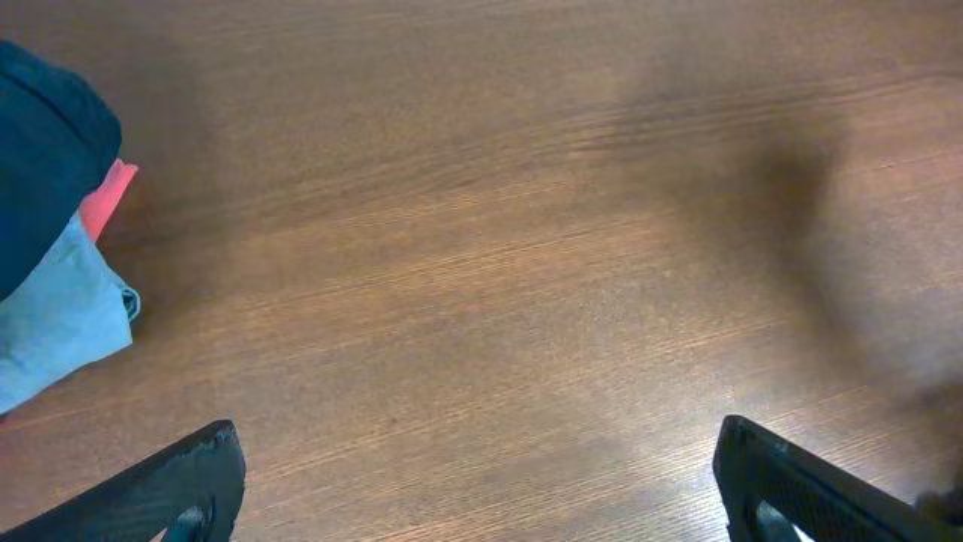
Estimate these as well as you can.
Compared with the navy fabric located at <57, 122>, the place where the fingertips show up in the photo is lower.
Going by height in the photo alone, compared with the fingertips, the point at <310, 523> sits lower.
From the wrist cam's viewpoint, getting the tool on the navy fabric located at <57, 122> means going up.
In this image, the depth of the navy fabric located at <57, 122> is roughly 0.281 m.
